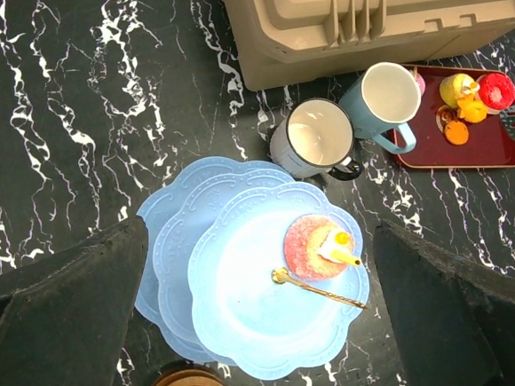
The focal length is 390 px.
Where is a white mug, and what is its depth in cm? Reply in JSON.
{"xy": [312, 139], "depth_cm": 46.9}
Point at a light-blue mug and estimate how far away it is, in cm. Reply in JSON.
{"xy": [380, 102], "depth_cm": 48.7}
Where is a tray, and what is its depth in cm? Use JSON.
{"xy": [489, 151], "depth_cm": 63.6}
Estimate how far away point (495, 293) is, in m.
0.075
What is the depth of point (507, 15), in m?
0.451
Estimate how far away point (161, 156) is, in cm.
51.5
